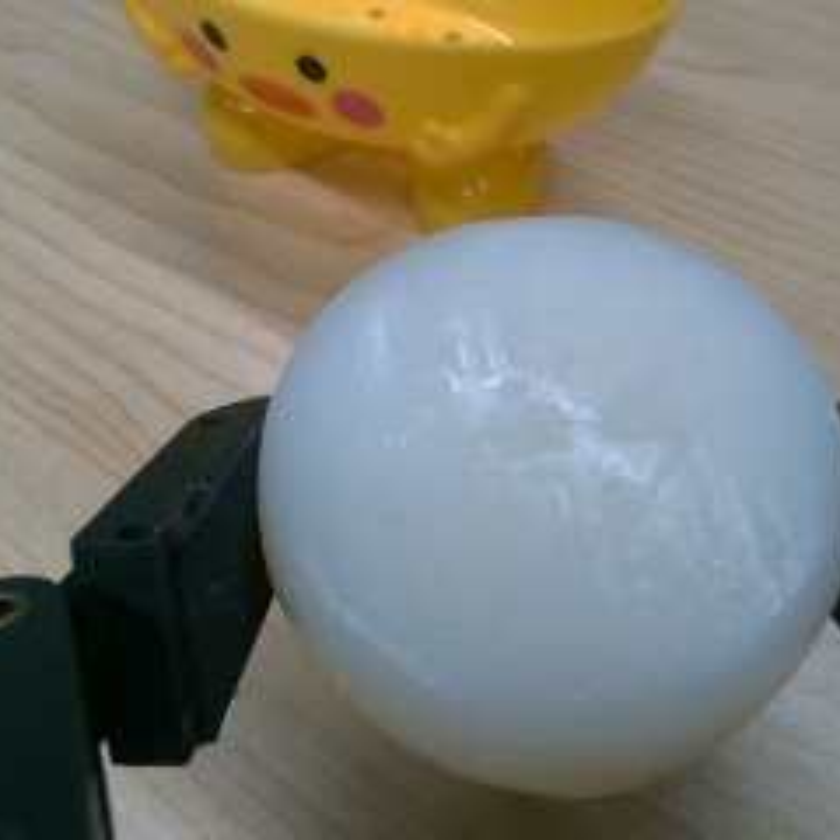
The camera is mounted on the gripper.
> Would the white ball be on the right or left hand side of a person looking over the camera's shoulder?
right
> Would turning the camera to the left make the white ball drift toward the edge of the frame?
yes
